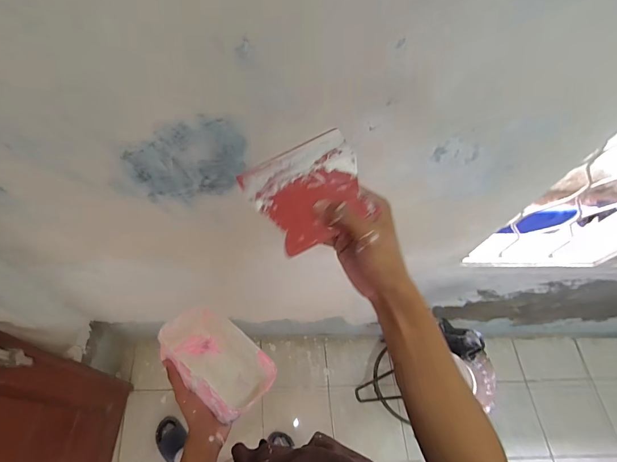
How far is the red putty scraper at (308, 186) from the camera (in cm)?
35.6
